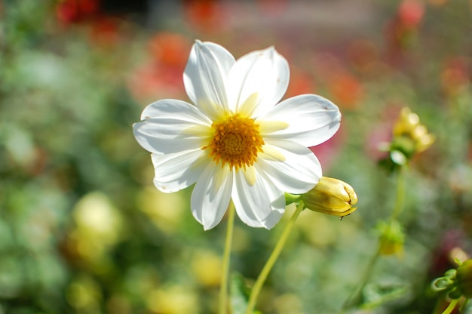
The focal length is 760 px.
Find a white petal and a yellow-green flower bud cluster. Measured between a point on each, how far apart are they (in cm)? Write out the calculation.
White petal: at (301, 120), depth ≈ 31.7 cm
Yellow-green flower bud cluster: at (406, 140), depth ≈ 37.4 cm
Offset across the image ≈ 5.7 cm
Depth offset = 37.4 − 31.7 = 5.7 cm
Total distance = √(offset across the image² + depth offset²) = √(5.7² + 5.7²) = 8.1 cm
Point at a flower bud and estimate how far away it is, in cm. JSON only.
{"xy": [331, 198], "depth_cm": 30.6}
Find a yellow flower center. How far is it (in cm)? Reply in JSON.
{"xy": [235, 142], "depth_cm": 32.1}
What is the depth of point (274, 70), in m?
0.315
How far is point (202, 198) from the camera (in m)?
0.320
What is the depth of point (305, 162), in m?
0.315
